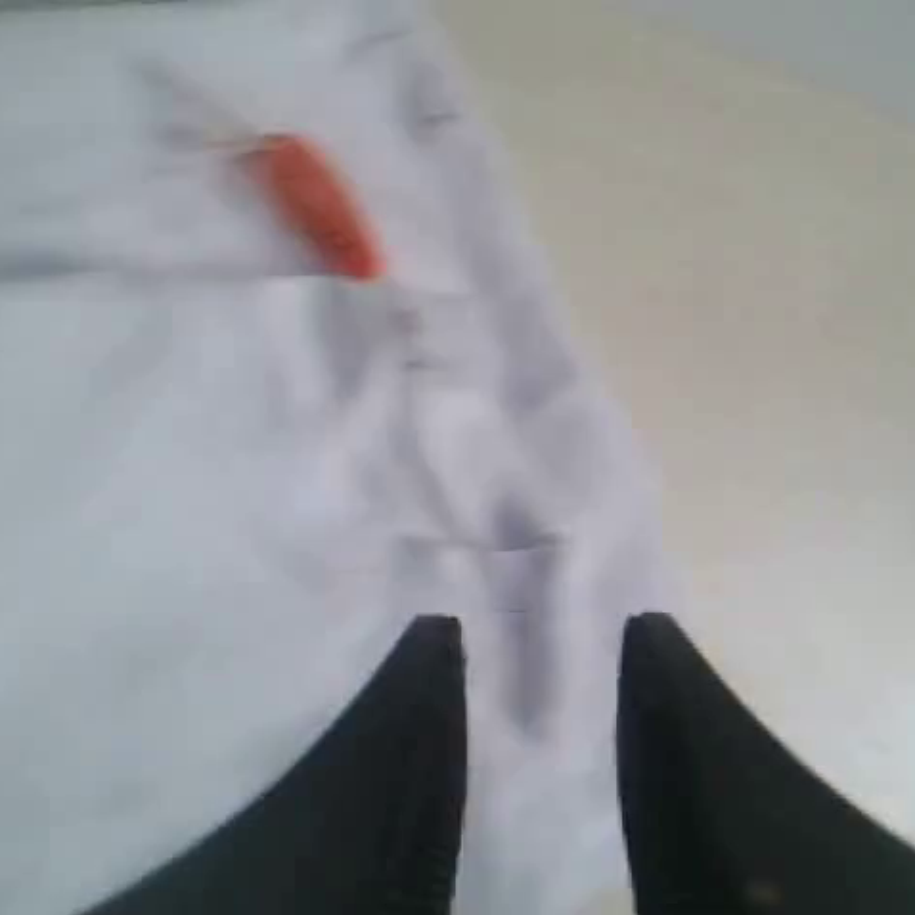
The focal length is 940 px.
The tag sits 273 millimeters from the camera.
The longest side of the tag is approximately 51 millimeters.
